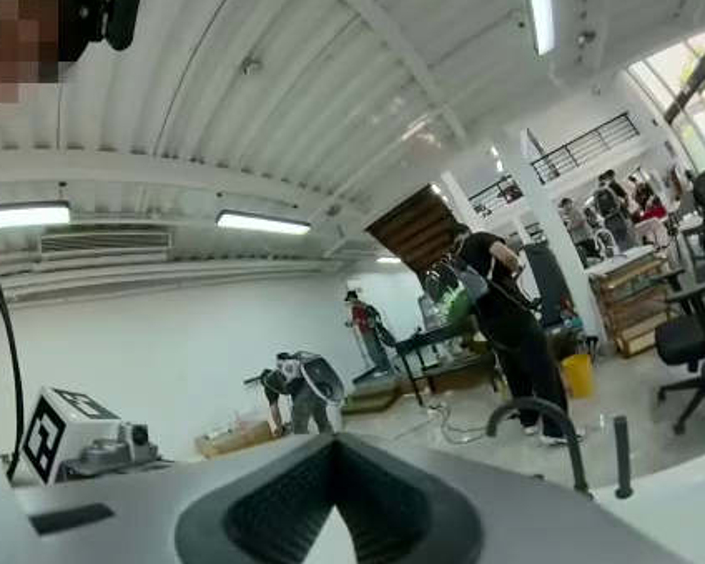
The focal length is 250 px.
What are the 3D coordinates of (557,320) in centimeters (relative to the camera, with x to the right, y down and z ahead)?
(307.4, 48.6, 316.1)

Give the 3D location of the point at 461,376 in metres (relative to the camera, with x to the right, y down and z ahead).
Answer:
(1.489, 1.247, 3.098)

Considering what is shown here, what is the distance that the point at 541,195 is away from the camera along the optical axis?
3034 mm

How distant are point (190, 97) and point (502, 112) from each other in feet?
12.93

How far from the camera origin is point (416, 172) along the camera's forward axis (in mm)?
3698

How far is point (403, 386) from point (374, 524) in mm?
3911

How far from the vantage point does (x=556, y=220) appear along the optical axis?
2940mm

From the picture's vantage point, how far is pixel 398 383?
11.918 ft

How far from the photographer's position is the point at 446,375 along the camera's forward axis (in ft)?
10.52

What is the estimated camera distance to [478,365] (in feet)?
9.80

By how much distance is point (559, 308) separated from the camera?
317.6 centimetres

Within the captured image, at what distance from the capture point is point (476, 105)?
300.5 cm

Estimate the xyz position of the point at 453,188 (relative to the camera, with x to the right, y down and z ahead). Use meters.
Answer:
(1.700, -1.595, 4.063)

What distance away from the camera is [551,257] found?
3.31m
